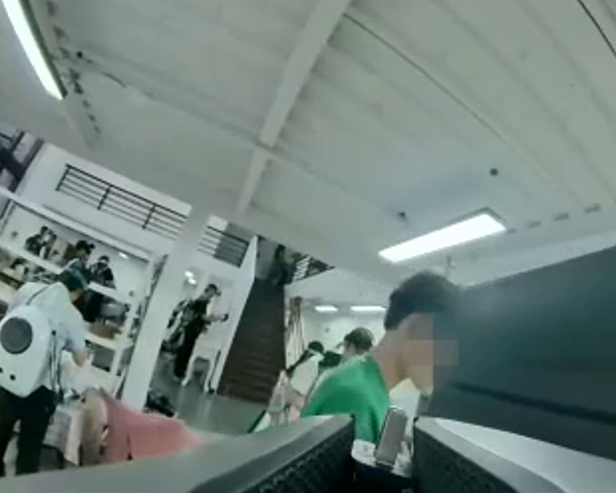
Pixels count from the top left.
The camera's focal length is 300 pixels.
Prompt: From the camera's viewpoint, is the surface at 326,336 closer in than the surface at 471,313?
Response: no

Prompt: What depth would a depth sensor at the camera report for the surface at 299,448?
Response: 79 mm

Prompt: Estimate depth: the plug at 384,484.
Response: 86 mm

